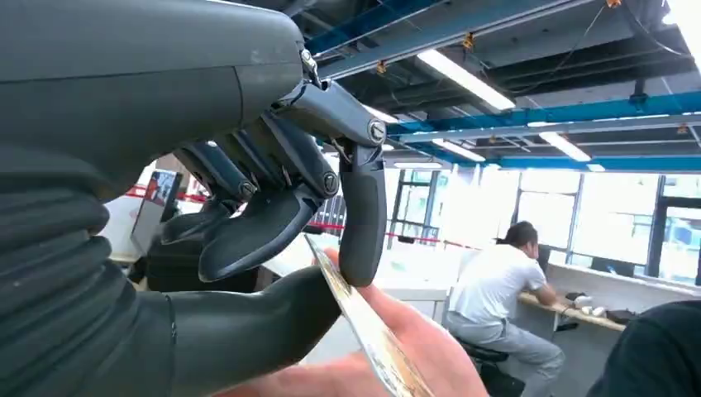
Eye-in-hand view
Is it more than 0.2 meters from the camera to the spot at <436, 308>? Yes.
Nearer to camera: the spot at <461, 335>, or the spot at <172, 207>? spot at <172, 207>
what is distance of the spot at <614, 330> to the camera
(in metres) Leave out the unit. 2.08
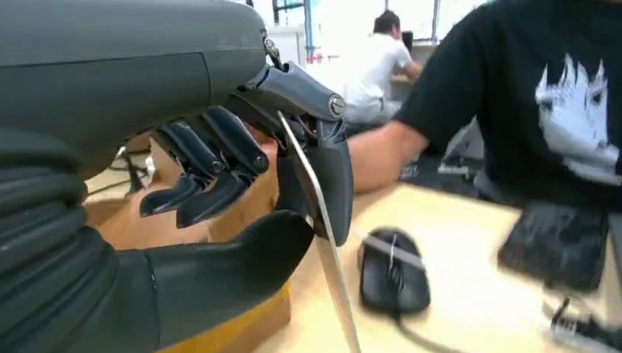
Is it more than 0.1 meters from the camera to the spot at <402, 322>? Yes.
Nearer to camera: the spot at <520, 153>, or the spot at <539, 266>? spot at <539, 266>
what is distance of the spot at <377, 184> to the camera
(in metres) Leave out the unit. 0.48
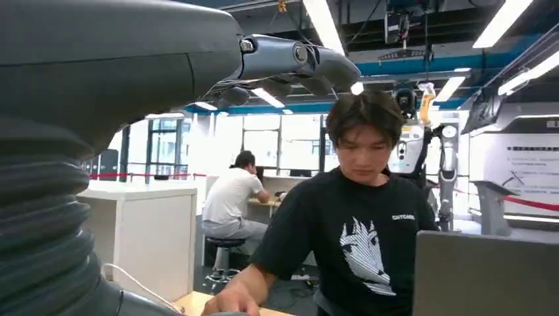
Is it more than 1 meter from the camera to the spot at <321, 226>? No.
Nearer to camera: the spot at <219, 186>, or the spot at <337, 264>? spot at <337, 264>
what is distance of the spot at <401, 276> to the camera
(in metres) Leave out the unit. 0.73
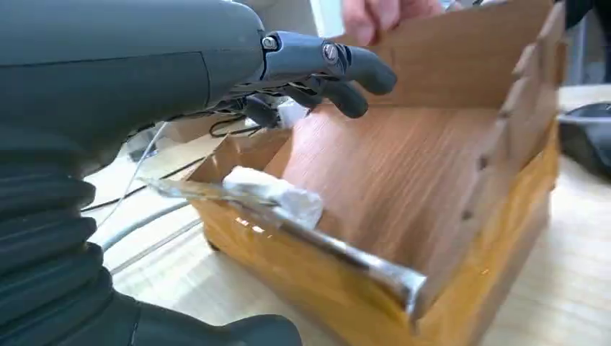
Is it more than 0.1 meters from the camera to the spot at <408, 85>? Yes.
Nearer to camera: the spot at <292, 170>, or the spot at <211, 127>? spot at <292, 170>
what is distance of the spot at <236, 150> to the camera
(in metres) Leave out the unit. 0.27
